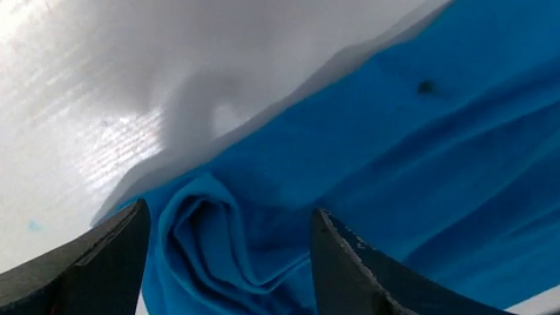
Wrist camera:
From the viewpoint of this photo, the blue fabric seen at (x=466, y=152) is 19.2 centimetres away.
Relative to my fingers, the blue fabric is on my right.
